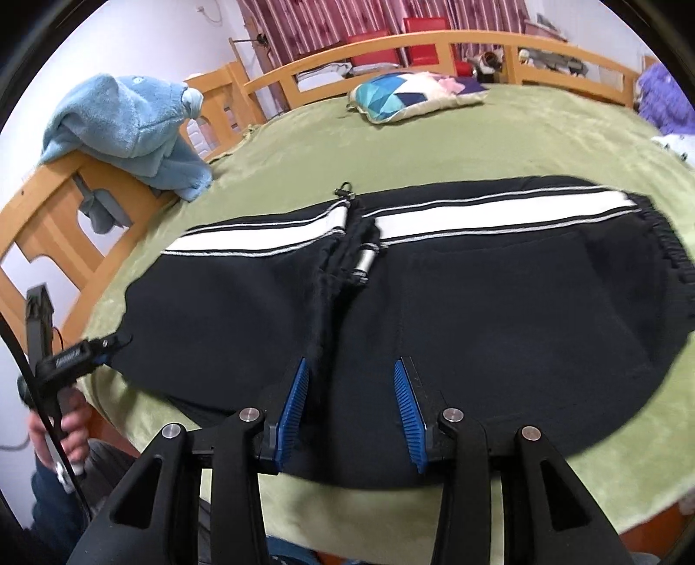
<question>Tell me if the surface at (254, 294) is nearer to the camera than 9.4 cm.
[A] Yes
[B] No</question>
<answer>B</answer>
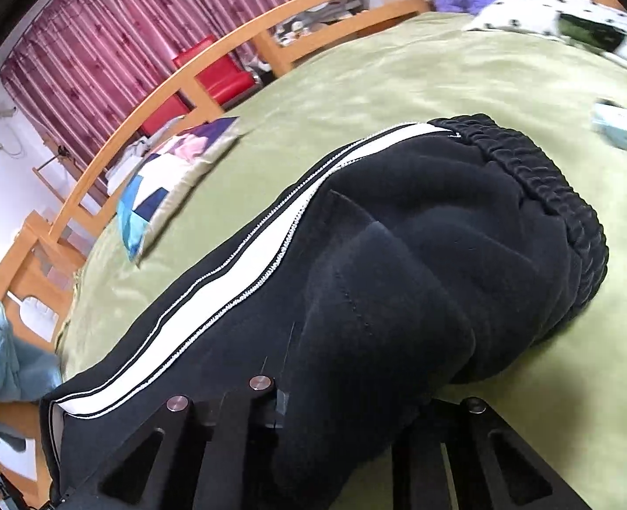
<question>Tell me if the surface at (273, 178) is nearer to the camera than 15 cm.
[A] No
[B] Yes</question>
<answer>A</answer>
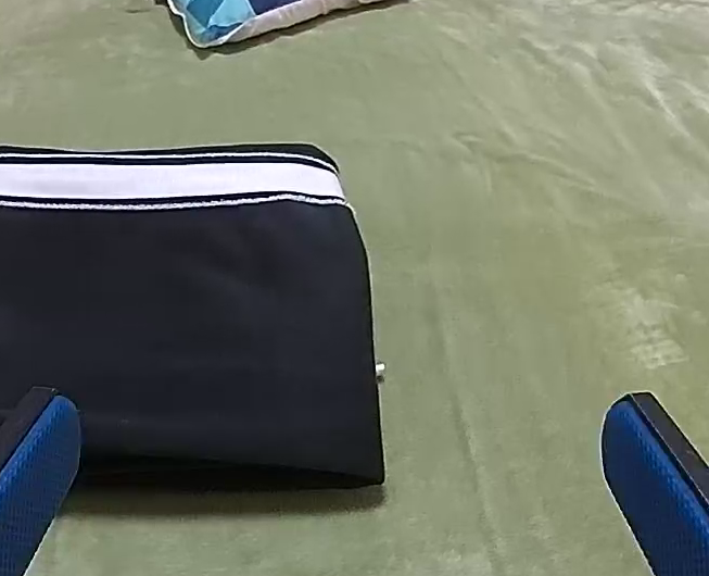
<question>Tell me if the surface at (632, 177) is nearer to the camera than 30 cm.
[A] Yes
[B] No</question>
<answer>B</answer>
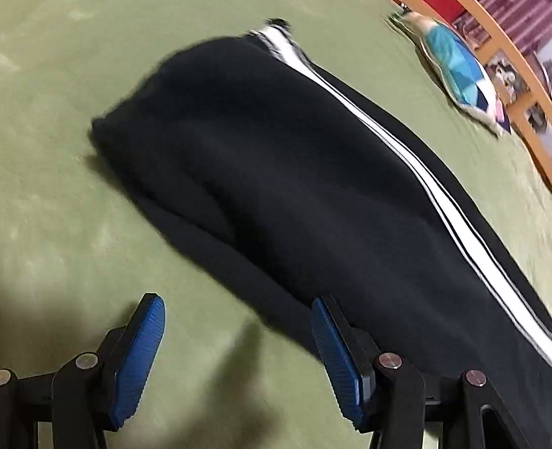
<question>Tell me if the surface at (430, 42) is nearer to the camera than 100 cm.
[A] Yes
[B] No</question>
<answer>A</answer>
